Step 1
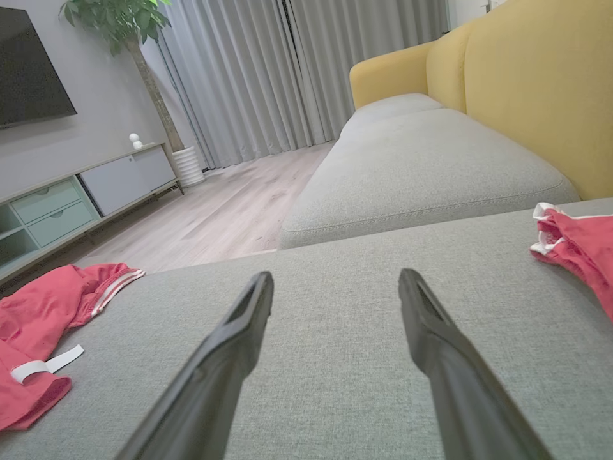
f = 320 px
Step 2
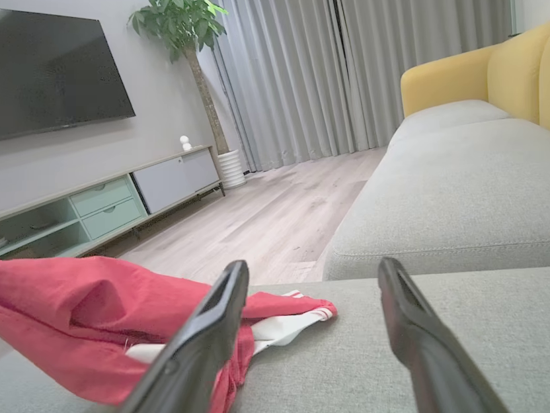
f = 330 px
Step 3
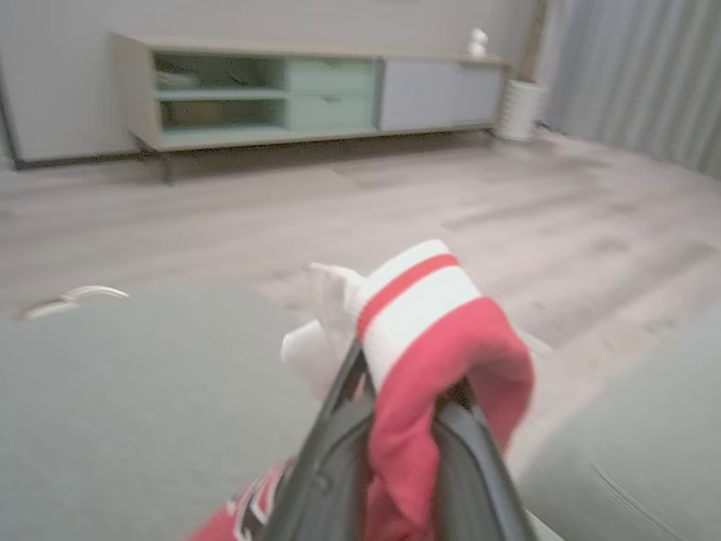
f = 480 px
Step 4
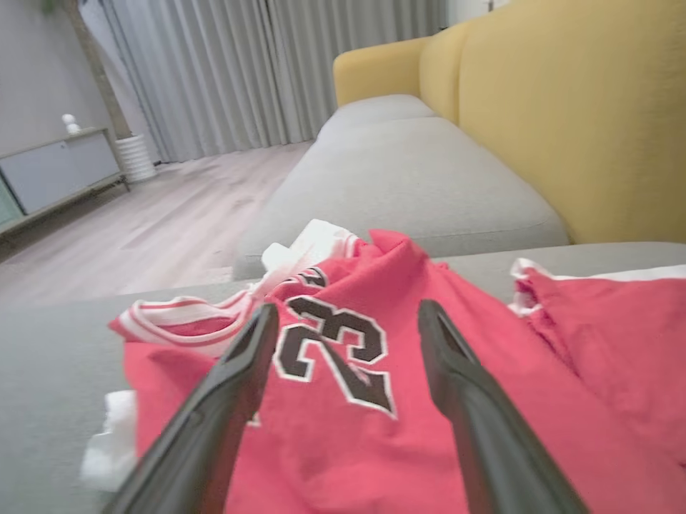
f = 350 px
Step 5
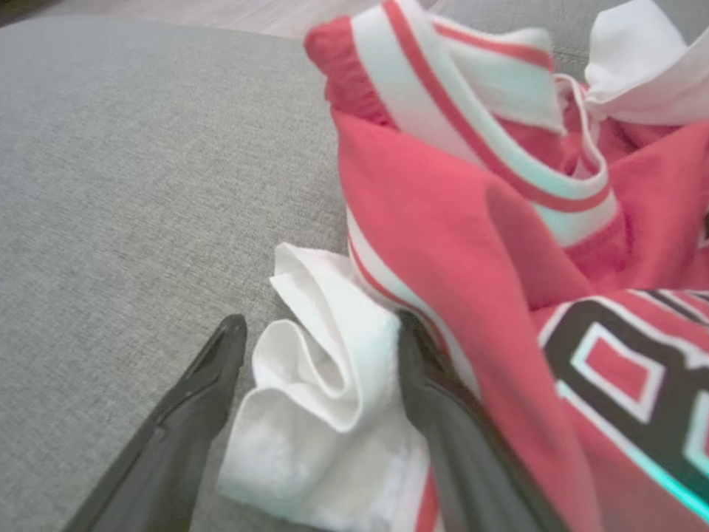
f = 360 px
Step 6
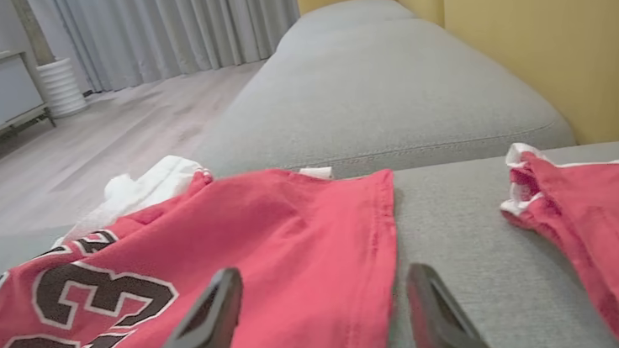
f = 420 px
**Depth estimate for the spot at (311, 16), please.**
2.24 metres

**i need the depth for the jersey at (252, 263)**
0.25 metres

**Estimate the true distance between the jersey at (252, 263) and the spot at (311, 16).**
2.16 metres

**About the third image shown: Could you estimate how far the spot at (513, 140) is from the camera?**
3.18 metres

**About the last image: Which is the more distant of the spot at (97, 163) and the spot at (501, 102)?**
the spot at (97, 163)

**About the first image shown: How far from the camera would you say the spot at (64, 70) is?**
2.57 metres

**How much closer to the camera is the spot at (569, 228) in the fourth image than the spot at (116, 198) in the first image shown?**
1.81 metres

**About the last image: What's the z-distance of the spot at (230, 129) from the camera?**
0.68 metres

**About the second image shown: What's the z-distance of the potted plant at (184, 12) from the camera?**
3.11 metres

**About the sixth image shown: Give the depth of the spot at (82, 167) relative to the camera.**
1.91 metres

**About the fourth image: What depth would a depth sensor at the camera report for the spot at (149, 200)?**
2.45 metres

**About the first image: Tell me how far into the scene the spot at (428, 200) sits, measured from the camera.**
0.55 metres

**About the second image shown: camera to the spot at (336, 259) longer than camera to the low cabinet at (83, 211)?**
no

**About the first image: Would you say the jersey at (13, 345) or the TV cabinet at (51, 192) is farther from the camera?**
the TV cabinet

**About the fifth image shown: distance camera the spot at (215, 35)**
0.27 metres

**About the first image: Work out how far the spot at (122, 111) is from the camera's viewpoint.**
3.04 metres

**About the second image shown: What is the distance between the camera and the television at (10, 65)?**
2.10 metres

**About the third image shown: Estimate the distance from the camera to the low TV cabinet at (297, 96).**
2.08 metres

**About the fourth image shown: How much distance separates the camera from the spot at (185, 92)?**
3.46 metres

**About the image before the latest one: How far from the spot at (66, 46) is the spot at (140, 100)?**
0.14 metres

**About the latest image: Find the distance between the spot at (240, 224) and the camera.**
0.28 metres

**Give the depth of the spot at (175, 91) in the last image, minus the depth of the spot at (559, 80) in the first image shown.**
2.54 metres

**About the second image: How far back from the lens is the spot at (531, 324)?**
0.23 metres

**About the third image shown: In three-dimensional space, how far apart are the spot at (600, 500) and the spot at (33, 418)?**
0.49 metres

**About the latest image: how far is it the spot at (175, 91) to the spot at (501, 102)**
2.84 metres

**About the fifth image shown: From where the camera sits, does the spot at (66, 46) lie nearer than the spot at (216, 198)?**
no

